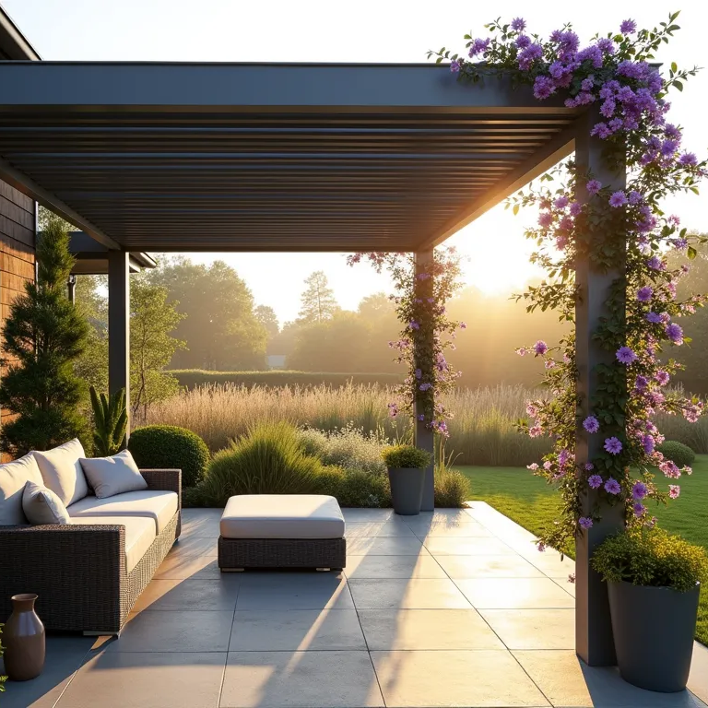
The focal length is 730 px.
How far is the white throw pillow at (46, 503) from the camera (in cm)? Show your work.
Opposite edges: (22, 509), (66, 509)
Physical size ≈ 25.2 cm
Size in pixels = 66 - 22 = 44 px
Depth = focal length · physical size / size in pixels = 730 · 25.2 / 44 = 418.1 cm
